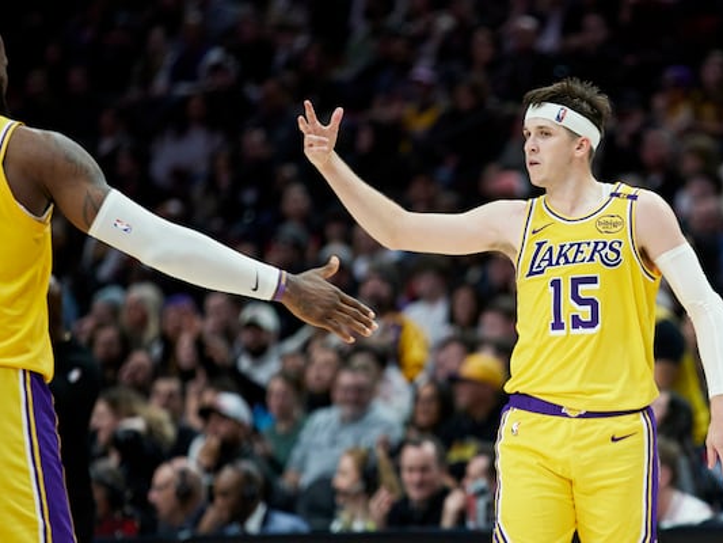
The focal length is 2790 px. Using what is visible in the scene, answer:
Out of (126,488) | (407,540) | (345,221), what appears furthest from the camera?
(345,221)

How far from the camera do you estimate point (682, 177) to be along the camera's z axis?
71.2ft

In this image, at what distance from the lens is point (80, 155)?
8.54 m

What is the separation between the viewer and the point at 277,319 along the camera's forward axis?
22857 millimetres

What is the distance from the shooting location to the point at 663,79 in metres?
24.1

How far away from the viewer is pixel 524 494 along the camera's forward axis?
32.6 feet

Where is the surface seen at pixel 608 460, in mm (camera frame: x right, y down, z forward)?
(877, 672, 9909)

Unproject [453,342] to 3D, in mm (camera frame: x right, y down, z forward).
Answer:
(630, 487, 19065)

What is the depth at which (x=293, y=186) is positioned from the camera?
25.1 m

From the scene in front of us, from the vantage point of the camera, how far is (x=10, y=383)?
8.34m

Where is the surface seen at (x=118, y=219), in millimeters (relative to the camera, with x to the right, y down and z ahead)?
(-745, -160, 8560)

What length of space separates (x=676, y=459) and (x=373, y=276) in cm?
677

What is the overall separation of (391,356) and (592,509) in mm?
9879

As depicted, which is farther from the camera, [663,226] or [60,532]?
[663,226]

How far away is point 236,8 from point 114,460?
15584mm

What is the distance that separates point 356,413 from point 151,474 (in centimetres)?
157

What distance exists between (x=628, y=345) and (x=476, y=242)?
976 mm

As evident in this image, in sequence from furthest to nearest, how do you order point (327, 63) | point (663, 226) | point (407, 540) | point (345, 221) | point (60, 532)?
point (327, 63), point (345, 221), point (407, 540), point (663, 226), point (60, 532)

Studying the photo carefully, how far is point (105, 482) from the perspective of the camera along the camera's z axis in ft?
54.5

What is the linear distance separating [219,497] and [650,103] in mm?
9096

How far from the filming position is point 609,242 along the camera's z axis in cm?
1023

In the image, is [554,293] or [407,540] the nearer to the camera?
[554,293]

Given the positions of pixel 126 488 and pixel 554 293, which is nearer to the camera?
pixel 554 293
